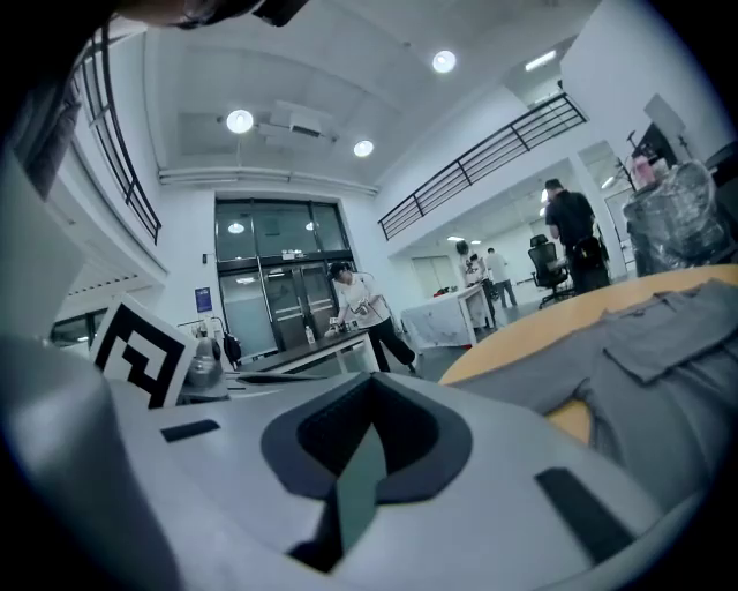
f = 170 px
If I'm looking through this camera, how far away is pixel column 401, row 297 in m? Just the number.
5.55
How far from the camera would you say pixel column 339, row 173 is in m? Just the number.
4.97
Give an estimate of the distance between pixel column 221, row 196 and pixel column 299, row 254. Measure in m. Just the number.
2.52
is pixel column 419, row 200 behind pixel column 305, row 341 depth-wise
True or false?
true
